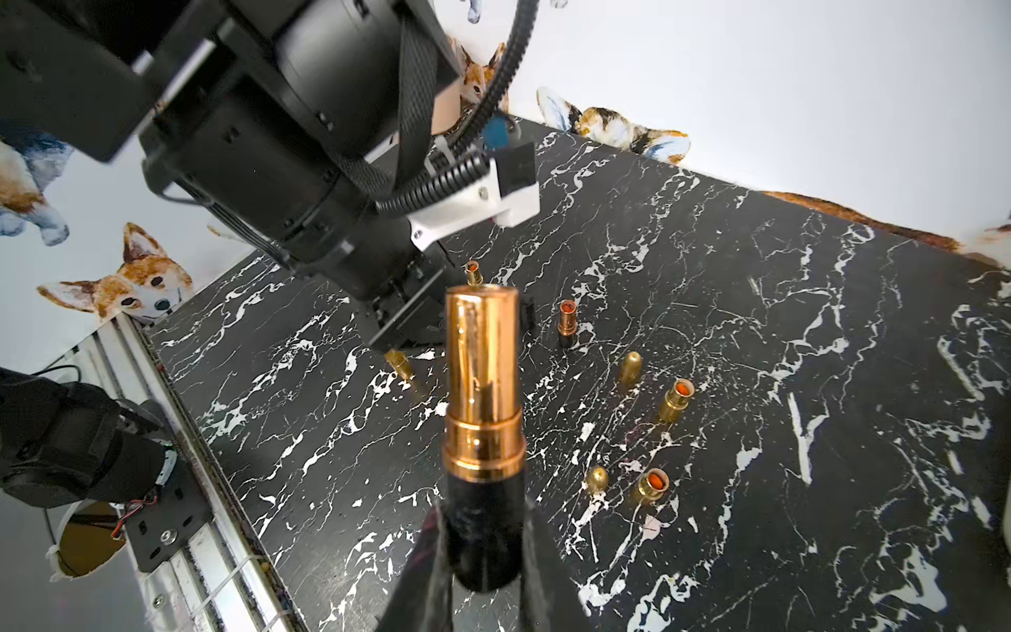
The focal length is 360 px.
What gripper opening do I need for the gold cap at x=482, y=444 in centimeters? Leave out the unit.
1.4
Estimate the actual length of the gold cap at x=482, y=444. In centimeters, please. Leave out the unit.
3.7
Need depth of the gold cap at x=482, y=444 from the camera. In centimeters, please. Leave out the unit.
7.2
